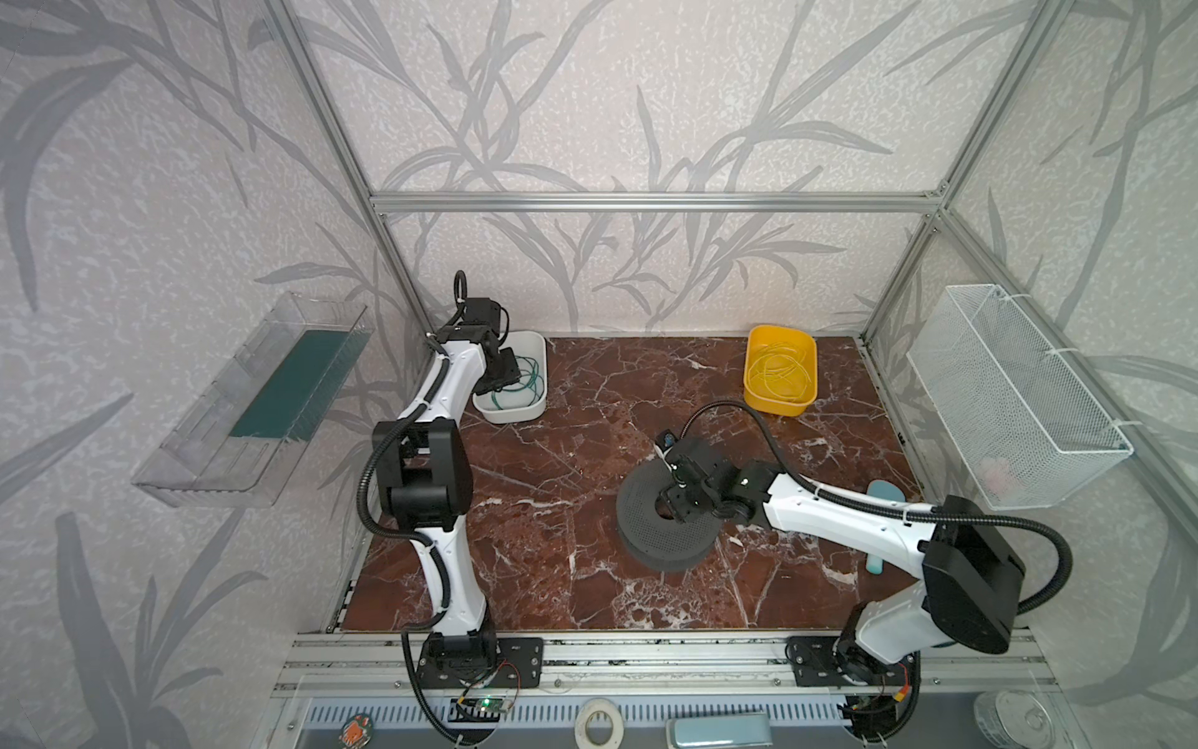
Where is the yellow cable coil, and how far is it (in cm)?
(783, 370), 113.5 cm
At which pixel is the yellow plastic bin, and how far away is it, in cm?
(780, 374), 113.4 cm
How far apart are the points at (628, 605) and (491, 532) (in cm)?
29.8
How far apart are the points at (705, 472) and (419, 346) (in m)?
0.92
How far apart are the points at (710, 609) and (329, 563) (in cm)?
71.4
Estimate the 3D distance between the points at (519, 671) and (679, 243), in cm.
90.2
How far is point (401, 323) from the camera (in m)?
1.14
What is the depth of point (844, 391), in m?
1.13
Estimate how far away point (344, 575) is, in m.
0.89
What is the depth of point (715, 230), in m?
1.05
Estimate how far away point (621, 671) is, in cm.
74.7
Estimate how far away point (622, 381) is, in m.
1.15
